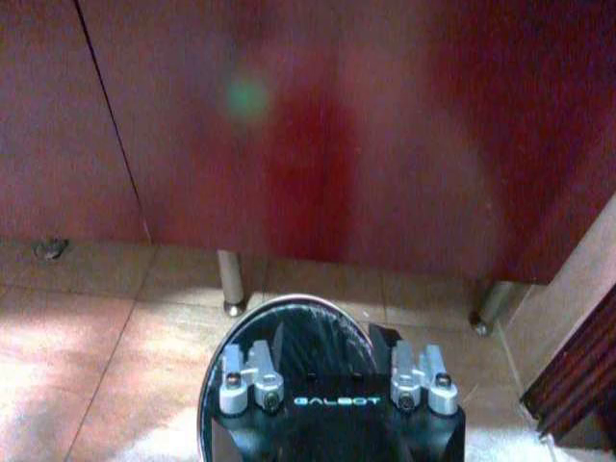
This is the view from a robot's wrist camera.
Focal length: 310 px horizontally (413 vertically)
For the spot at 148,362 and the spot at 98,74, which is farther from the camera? the spot at 148,362
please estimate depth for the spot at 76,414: 603 millimeters
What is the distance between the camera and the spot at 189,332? 714 millimeters
